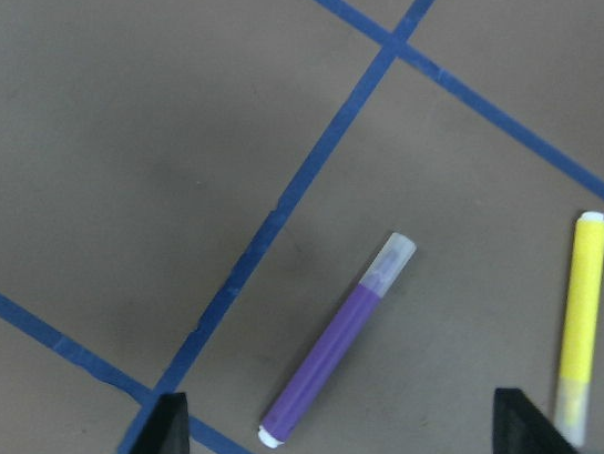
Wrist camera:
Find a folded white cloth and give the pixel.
not in this picture

How far does the camera sit from the pen at x=337, y=352? A rough figure will do.
0.26m

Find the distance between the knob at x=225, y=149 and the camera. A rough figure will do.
not found

